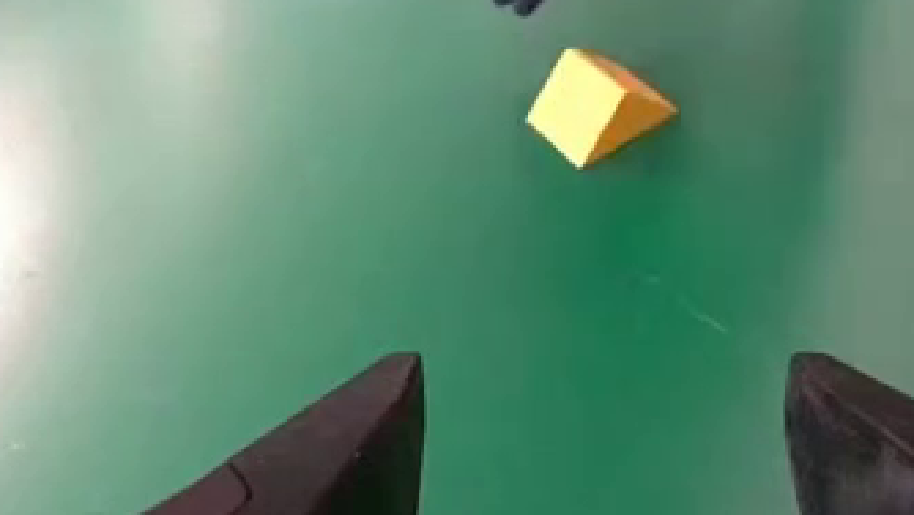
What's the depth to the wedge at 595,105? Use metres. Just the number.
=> 0.269
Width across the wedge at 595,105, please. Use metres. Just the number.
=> 0.033
